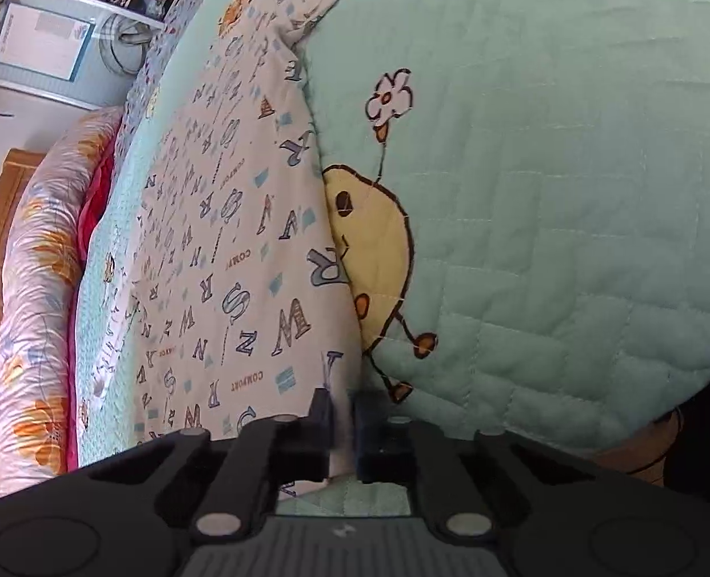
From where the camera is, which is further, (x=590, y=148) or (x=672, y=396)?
(x=590, y=148)

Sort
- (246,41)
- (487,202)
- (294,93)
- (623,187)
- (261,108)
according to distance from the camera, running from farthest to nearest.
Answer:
1. (246,41)
2. (261,108)
3. (294,93)
4. (487,202)
5. (623,187)

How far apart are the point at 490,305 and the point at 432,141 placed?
0.066m

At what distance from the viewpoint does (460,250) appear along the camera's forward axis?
0.427ft

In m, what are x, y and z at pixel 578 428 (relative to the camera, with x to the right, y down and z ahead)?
(0.056, 0.034, 0.092)

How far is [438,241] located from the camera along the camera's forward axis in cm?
13.8

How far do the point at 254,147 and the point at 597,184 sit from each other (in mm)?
222

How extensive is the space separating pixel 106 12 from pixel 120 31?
16.7 cm

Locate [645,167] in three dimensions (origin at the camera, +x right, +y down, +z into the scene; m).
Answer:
(0.074, -0.031, 0.087)

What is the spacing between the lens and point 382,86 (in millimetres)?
177

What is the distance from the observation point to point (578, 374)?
94mm

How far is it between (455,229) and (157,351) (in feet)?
1.071

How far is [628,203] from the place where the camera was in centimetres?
9.0

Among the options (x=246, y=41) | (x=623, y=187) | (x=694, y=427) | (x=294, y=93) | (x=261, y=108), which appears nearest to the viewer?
(x=694, y=427)

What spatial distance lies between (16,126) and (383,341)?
8.587ft

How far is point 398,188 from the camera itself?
0.157 metres

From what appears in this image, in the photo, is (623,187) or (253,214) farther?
(253,214)

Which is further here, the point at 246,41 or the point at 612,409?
the point at 246,41

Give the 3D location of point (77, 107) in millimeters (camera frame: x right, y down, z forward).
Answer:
(-1777, -1185, 2136)

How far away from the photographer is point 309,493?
0.516ft

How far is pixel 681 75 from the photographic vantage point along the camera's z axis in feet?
0.257

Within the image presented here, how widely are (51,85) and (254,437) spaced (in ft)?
9.597

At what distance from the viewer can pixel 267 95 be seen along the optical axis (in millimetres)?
265
